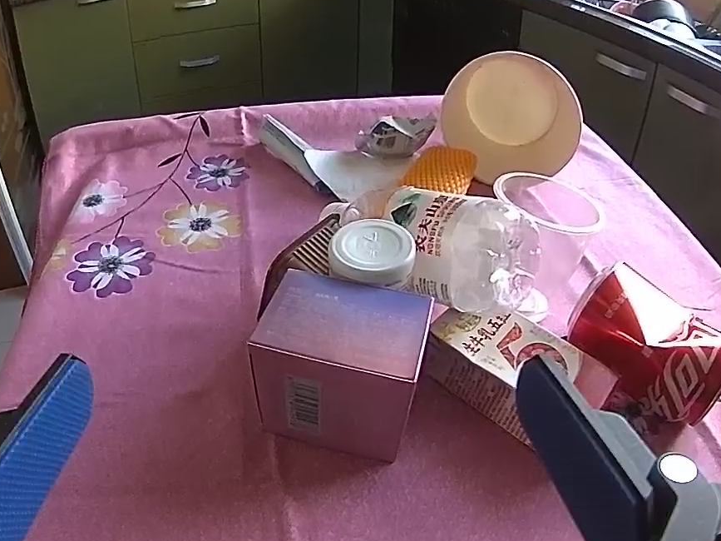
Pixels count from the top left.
The tipped paper bowl at (511, 114) stays put while the crushed red cola can at (651, 347) is moved to it. Is that move closer to the camera or farther from the camera?
Farther.
With respect to the camera, is the tipped paper bowl at (511, 114) moved farther or closer when it's brought to the purple box at (335, 364)?
Closer.
Which direction in the image, down or up, should the small white-lidded jar at (367, 250) be moved toward the crushed red cola can at (651, 347)?
Down.
Vertically in the frame, which direction is the milk carton at (498, 360) from the small white-lidded jar at (367, 250): down or up?
Down.
Is the tipped paper bowl at (511, 114) farther from the camera than the milk carton at (498, 360)? Answer farther if so, closer if not.
Farther.
Fingers open to 4.7 cm. Is the purple box at (335, 364) narrow enough for them? Write 1 for yes and 0 for no.
0
